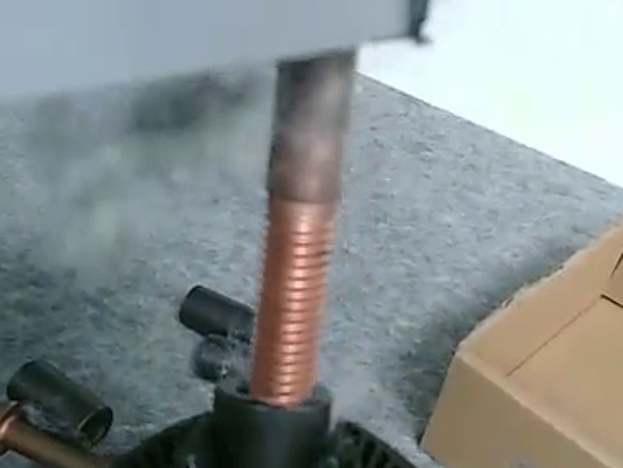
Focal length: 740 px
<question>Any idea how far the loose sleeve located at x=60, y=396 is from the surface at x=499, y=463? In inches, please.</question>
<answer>Roughly 5.9in in a straight line.</answer>
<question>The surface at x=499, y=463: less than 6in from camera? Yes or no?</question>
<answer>No</answer>
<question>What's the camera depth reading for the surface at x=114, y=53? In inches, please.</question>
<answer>2.7in or so.</answer>
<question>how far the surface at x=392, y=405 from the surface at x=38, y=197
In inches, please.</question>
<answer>Around 7.8in.</answer>
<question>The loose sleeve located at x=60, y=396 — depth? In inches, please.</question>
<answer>It's roughly 9.9in from the lens.</answer>
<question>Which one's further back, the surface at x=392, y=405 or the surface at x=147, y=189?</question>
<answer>I think the surface at x=147, y=189.</answer>
